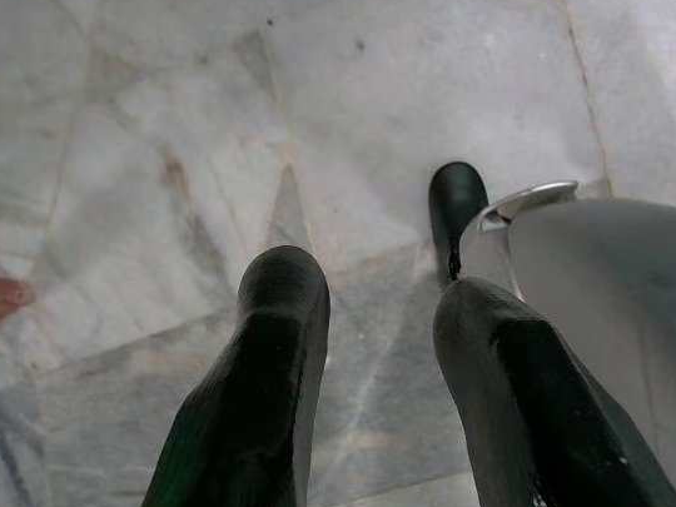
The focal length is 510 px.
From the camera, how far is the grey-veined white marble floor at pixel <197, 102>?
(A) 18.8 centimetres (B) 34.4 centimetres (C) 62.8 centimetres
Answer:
(C)
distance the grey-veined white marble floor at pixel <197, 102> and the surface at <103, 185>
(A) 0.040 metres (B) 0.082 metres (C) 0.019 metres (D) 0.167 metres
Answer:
(D)
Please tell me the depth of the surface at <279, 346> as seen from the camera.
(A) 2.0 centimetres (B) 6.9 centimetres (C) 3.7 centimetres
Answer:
(B)
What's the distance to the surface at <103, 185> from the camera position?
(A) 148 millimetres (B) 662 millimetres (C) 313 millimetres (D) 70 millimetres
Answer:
(B)
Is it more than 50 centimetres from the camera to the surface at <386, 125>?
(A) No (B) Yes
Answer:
(B)
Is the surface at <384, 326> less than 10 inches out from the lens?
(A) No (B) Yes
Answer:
(A)
